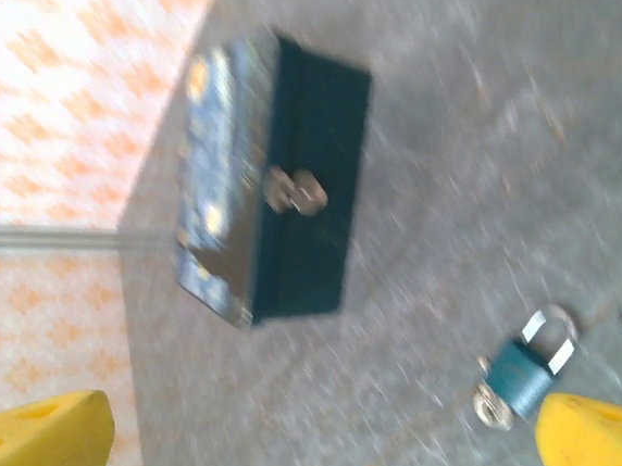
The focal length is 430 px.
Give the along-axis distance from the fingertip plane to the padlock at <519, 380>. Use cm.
About 7.2cm along the axis.

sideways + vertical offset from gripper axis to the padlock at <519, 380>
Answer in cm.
Go 8.4cm to the right and 5.7cm down.

